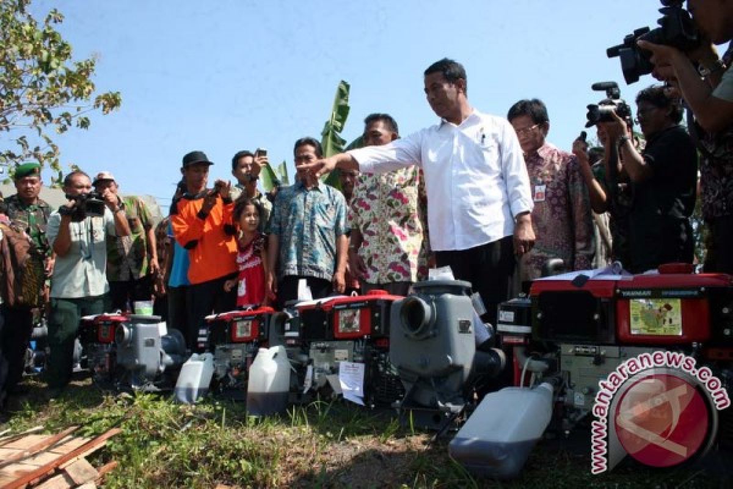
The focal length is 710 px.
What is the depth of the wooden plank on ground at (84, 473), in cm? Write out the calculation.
Endpoints: (75, 460), (93, 483)
Real size ~ 15.4 cm
Size in the image = sqrt((93 - 75)**2 + (483 - 460)**2) = 29 px
Distance from the camera = focal length * real size / size in the image = 710 * 15.4 / 29 = 377.0 cm
